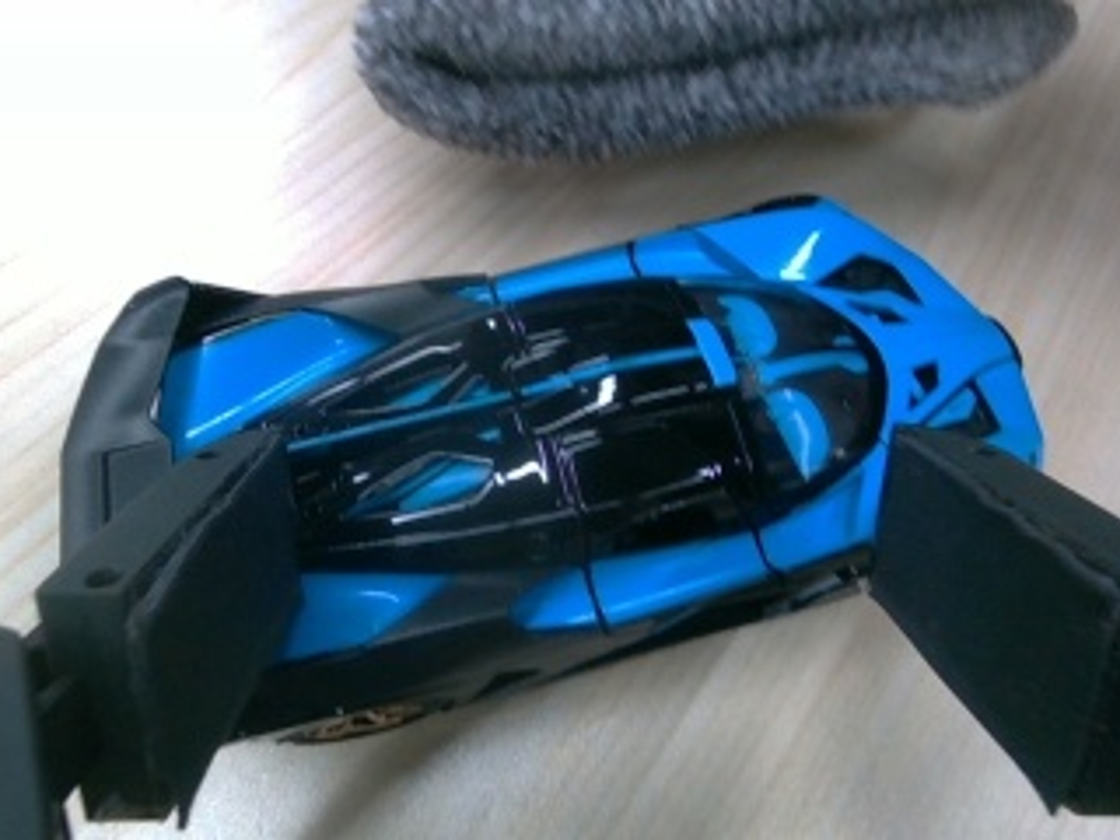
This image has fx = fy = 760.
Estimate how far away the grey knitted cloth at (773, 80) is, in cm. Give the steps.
Physical size ≈ 12.1 cm
Edges: (365, 80), (1027, 80)
Size in pixels = 1027 - 365 = 662 px
Distance = focal length · physical size / size in pixels = 760 · 12.1 / 662 = 13.9 cm
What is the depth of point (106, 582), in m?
0.06
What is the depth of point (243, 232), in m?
0.16
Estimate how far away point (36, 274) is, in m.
0.16
